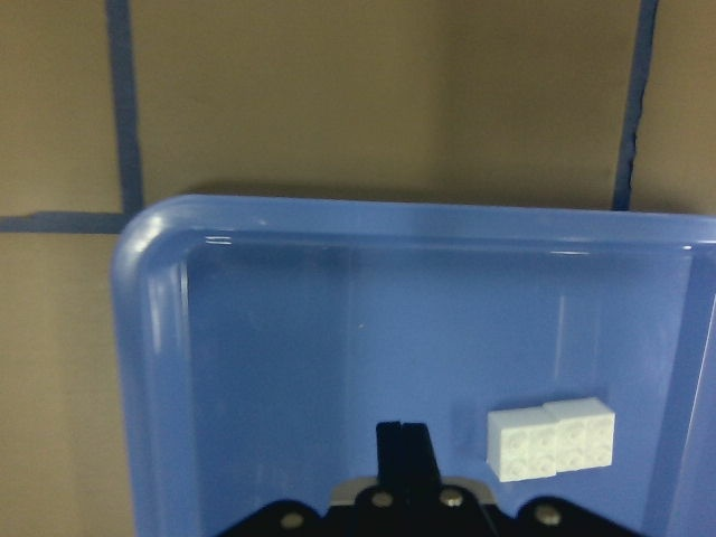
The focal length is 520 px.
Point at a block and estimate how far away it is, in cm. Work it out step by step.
Location: (520, 433)
Opposite edges: (522, 408), (522, 479)
Apparent span = 479 - 408 = 71 px
True span ~ 3.7 cm
Distance from the camera = focal length * true span / apparent span = 520 * 3.7 / 71 = 27.1 cm
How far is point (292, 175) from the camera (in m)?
0.247
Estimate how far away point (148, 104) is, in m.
0.231
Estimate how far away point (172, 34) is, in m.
0.225
